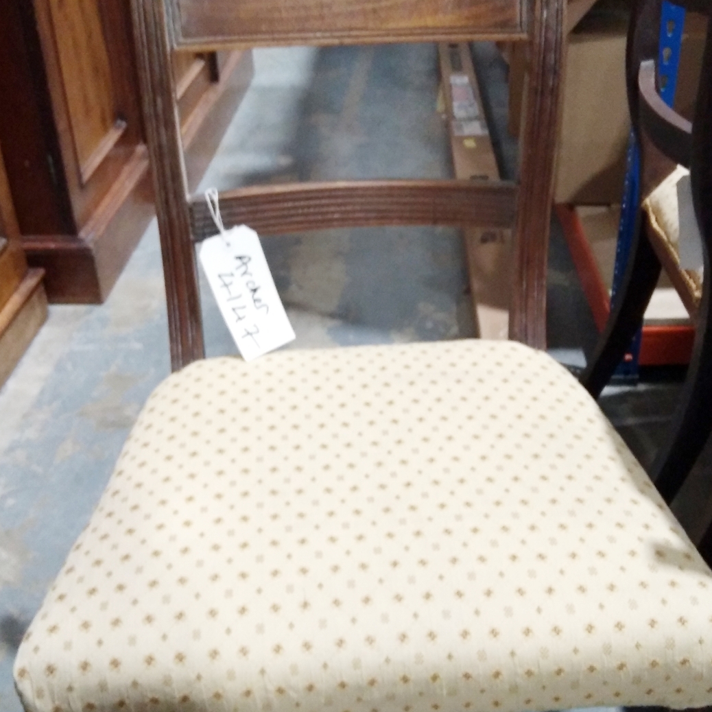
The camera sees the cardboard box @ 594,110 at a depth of 237.0 cm.
